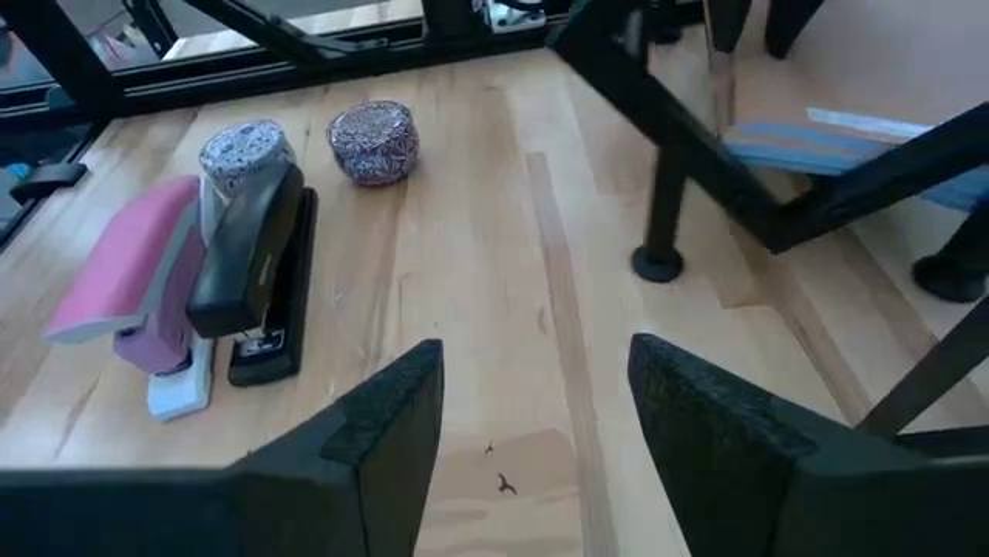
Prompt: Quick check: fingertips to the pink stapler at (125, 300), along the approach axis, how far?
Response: 110 mm

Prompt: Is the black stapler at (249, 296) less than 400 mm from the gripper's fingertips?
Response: yes

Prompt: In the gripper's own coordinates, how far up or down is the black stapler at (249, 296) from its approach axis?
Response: down by 37 mm

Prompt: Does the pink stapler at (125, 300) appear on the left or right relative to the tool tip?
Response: left

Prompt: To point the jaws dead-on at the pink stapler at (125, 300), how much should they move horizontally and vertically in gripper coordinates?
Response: left by 176 mm; down by 33 mm

